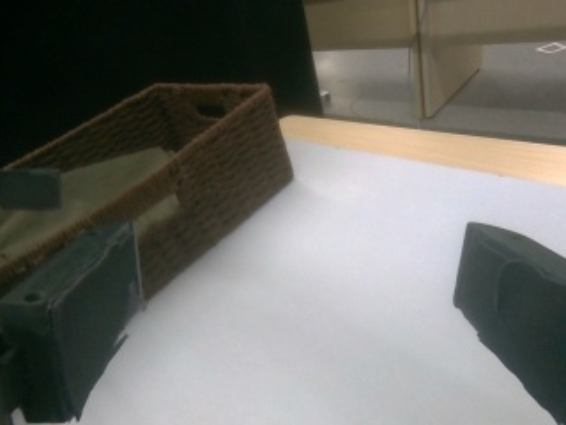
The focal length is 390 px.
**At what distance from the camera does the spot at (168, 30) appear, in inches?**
About 48.0 inches.

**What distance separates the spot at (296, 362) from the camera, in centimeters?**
About 29.3 centimeters.

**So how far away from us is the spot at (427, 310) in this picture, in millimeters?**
About 298 millimeters.

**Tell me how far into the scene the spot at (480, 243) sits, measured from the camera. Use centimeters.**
About 7.2 centimeters.

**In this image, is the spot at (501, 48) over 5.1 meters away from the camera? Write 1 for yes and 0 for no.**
0

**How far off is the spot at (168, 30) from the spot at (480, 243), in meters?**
About 1.353 meters.

